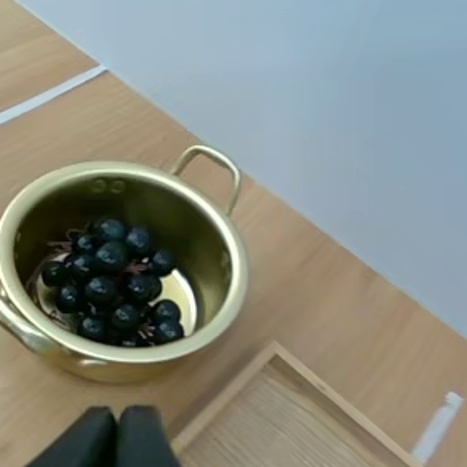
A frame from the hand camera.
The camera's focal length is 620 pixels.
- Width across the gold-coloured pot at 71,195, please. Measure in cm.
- I'd put it at 15.6 centimeters.
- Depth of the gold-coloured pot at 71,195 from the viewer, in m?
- Close to 0.444 meters.
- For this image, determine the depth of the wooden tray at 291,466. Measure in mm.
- Estimated at 405 millimeters.
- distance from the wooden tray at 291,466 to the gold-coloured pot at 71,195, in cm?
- I'd say 24.0 centimeters.
